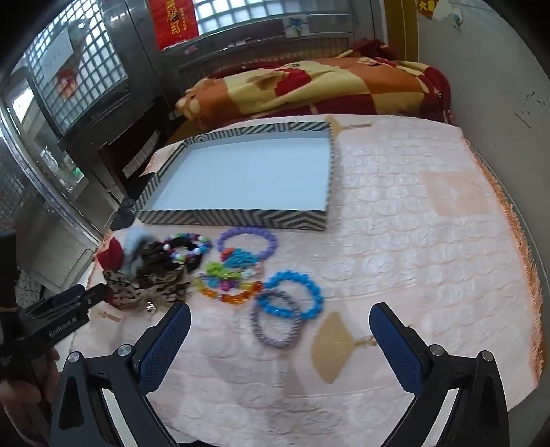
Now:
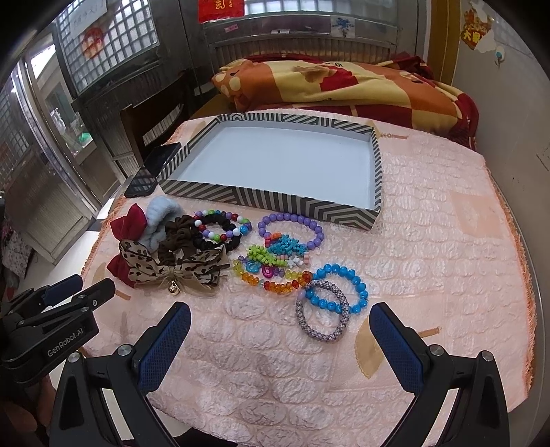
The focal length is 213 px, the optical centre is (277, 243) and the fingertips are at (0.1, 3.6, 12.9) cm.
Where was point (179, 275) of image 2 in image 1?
[152, 295]
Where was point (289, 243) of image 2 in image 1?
[242, 255]
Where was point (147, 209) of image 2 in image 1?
[126, 240]
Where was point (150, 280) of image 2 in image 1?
[131, 303]
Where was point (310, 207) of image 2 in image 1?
[260, 217]
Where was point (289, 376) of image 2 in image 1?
[249, 382]
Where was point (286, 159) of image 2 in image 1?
[244, 172]
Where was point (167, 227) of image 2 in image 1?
[142, 254]
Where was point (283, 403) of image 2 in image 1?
[245, 407]
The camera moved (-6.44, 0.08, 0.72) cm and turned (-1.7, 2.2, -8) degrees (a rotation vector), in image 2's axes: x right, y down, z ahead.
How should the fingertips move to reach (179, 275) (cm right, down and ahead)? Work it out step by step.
Match in image 1: (152, 295)
Lens distortion: too large to triangulate
Depth ≈ 22.1 cm
Right of the camera ≈ -11.1 cm
Down from the camera ≈ 3.5 cm
From the fingertips = (right, down, depth) - fingertips = (-11.1, 3.5, 22.1) - (0.1, 3.6, 12.9) = (-11.2, -0.1, 9.2) cm
Between the fingers? no
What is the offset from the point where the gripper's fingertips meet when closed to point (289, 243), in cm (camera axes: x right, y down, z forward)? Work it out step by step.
Match in image 1: (242, 255)
Lens distortion: small
With the camera's turn undone = (242, 255) rotated by (1.7, -2.2, 8) degrees = (233, 243)
Parallax in x = 233 - 289 = -56 px
Pixels from centre = 233 - 277 = -44 px
Depth = (focal length × move right - pixels from centre × move ahead) / parallax = (213 × (-6.44) - (-44) × 0.72) / (-56) = (-1371.72 - (-31.68)) / (-56) = -1340.04 / (-56) = 23.9 cm
Right of the camera = (x - centre x) × depth / focal length = (289 - 277) × 23.9 / 213 = 1.3 cm
Down from the camera = (y - centre y) × depth / focal length = (243 - 243) × 23.9 / 213 = 0.0 cm
From the fingertips = (right, down, depth) - fingertips = (1.3, 0.0, 23.9) - (0.1, 3.6, 12.9) = (1.2, -3.6, 11.0) cm
Between the fingers? no
